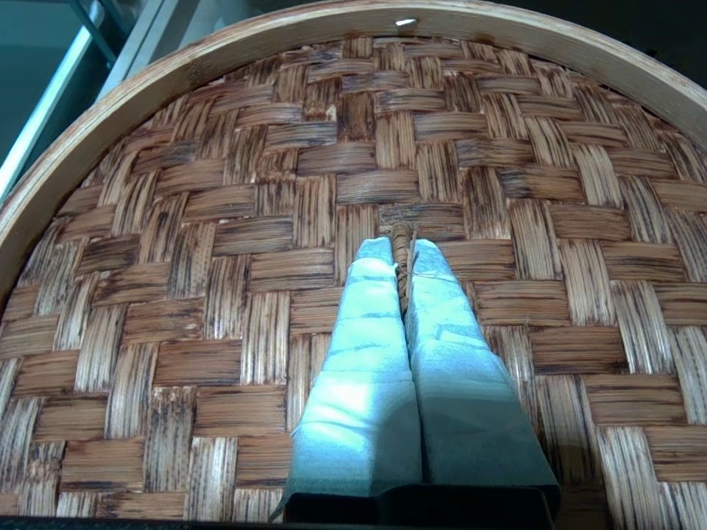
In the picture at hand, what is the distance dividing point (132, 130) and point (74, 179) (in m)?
0.03

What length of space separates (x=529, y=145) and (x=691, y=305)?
0.07 m

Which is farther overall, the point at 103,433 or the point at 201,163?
the point at 201,163

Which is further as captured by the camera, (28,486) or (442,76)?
(442,76)

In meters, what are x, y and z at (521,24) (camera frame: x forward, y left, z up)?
(0.179, -0.063, 0.090)

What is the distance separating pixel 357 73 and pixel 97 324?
129mm

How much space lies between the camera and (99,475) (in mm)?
126

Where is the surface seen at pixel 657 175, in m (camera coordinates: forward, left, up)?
(0.155, -0.099, 0.029)

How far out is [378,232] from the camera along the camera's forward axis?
5.93 inches

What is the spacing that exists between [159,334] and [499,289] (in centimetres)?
10.2

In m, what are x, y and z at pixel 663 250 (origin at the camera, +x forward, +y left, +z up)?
(0.143, -0.093, 0.004)

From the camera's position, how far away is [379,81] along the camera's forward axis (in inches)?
7.21

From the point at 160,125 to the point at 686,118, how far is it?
18.4cm

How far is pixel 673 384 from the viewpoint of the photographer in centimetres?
12.3

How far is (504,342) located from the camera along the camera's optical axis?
13.4 centimetres

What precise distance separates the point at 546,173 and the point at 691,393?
77 millimetres

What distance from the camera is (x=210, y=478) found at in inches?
4.87

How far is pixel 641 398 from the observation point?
122 mm

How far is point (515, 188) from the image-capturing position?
0.16 metres

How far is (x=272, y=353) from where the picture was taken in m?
0.14
